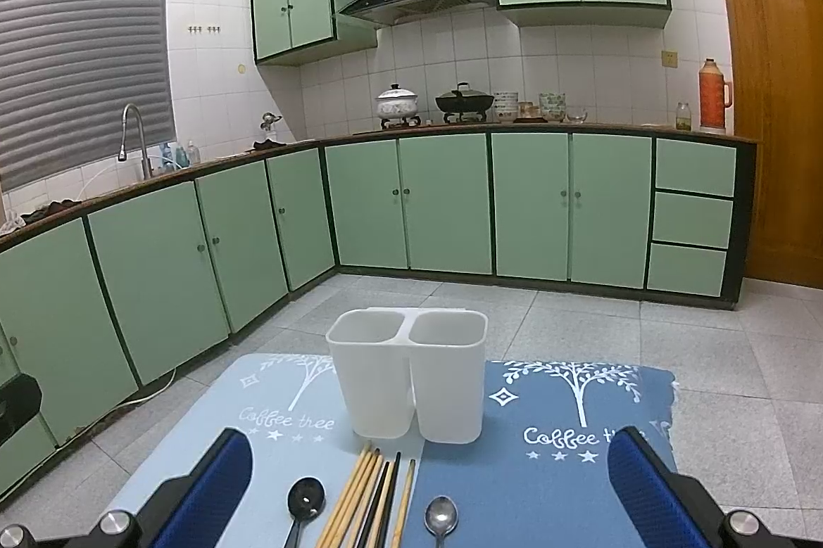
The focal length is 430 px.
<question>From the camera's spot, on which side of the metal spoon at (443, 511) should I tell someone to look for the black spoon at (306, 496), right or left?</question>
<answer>Left</answer>
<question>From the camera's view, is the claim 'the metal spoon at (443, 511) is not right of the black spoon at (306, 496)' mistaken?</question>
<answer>Yes</answer>
